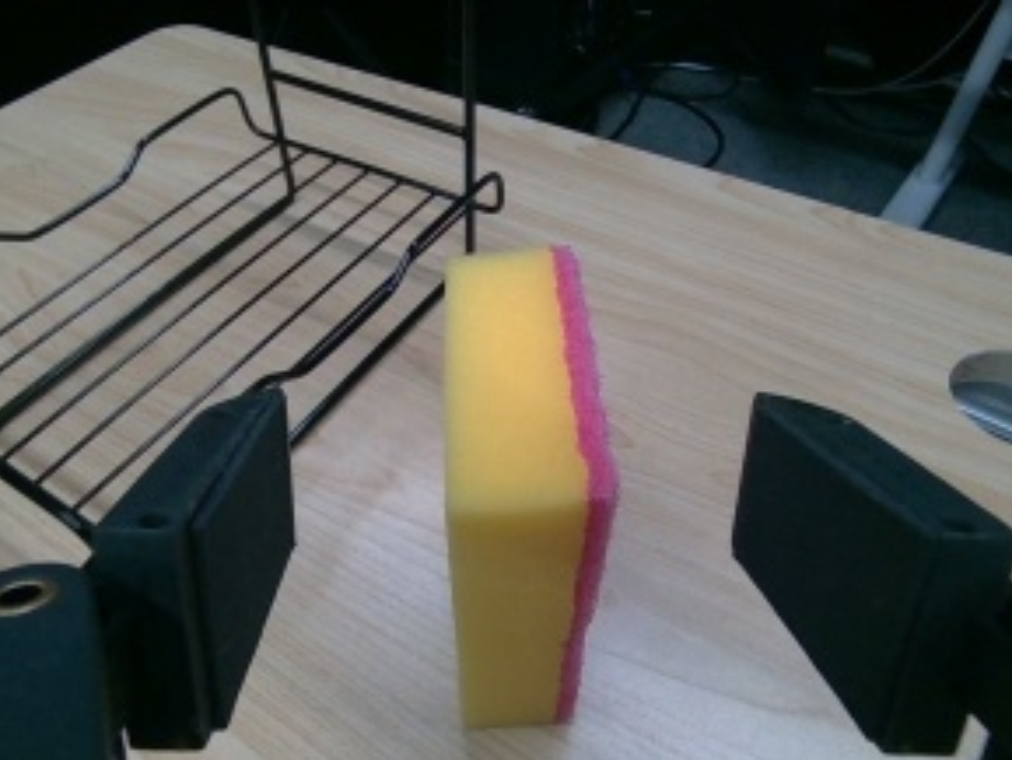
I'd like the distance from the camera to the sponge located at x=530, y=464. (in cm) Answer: Close to 13.0cm.
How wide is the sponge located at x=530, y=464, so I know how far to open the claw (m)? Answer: About 0.029m.
